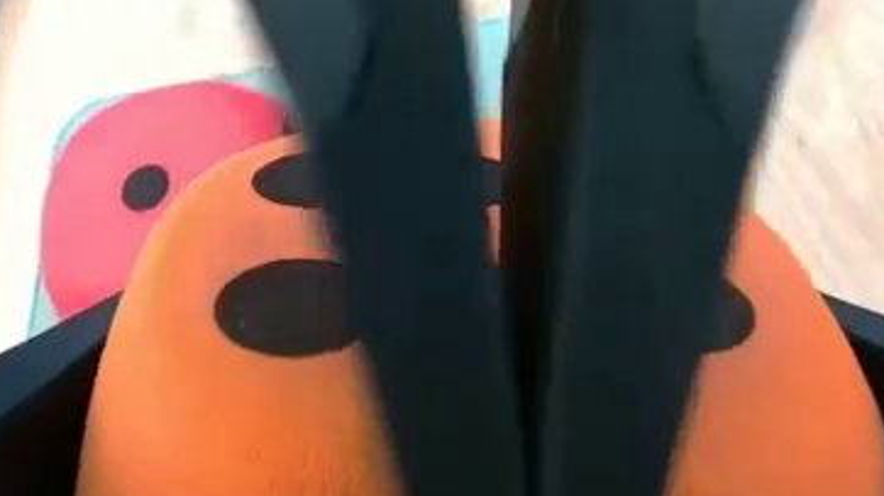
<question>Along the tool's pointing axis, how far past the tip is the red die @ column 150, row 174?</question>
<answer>13.7 cm from the fingertips.</answer>
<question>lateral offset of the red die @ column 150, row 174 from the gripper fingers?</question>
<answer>Around 8.5 cm to the left.</answer>
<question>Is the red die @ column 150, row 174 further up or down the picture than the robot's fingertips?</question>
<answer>The red die @ column 150, row 174 is further up in the picture.</answer>
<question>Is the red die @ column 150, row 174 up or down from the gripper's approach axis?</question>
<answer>It's down in the gripper's frame.</answer>
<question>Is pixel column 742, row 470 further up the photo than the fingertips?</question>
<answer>No.</answer>
